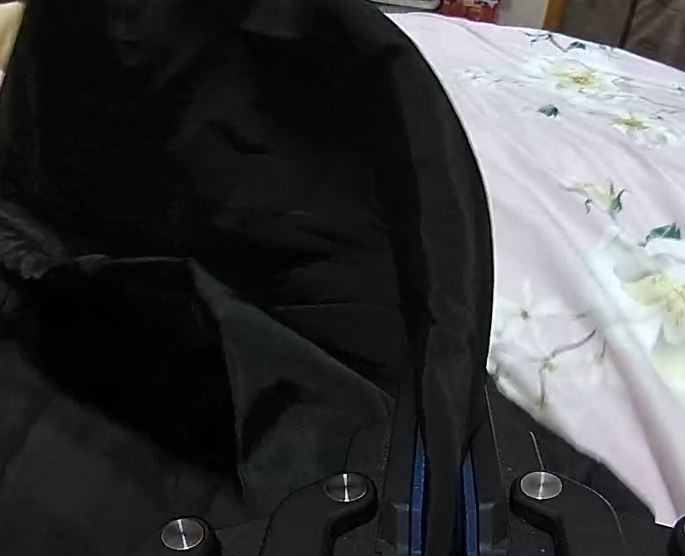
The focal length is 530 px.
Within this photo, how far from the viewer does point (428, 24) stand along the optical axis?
87.6 centimetres

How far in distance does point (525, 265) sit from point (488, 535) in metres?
0.342

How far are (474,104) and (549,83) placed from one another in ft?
0.623

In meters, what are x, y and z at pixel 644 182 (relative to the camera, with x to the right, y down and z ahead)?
(0.306, -0.097, 0.468)

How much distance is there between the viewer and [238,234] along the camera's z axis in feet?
0.495

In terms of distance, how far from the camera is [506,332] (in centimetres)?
33.6

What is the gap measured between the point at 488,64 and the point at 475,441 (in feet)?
2.586

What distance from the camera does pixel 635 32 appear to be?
2.270m

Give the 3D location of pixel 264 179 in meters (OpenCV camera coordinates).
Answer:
(-0.023, -0.027, 0.147)

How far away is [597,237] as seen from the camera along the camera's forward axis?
15.86 inches

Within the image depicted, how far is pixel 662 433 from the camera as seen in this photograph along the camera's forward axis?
0.832 feet

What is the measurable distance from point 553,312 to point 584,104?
451 millimetres

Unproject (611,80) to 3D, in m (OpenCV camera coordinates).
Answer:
(0.443, -0.333, 0.755)

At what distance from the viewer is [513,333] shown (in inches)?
13.16

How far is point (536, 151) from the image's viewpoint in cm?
52.8

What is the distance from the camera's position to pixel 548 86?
2.296 ft
